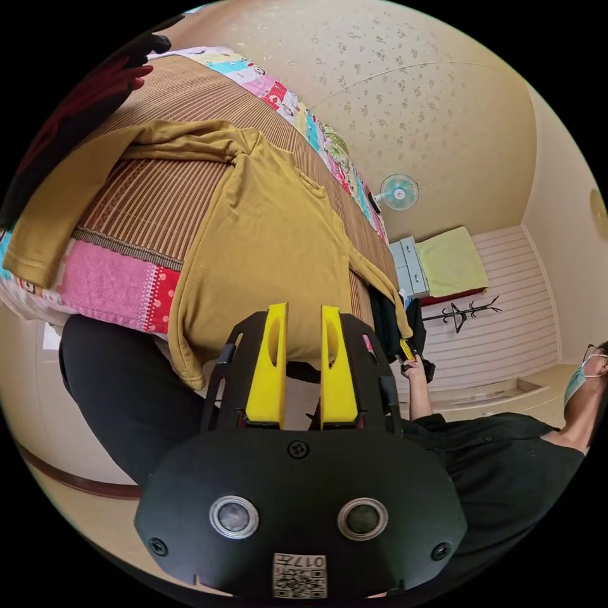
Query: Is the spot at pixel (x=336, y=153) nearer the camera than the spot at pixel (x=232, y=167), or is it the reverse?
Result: the spot at pixel (x=232, y=167)
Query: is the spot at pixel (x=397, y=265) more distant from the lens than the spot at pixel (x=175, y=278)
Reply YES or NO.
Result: YES
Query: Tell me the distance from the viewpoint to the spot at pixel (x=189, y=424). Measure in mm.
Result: 158 millimeters
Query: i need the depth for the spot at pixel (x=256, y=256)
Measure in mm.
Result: 286 millimeters
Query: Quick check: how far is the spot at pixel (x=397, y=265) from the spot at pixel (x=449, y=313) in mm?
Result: 1066 millimeters
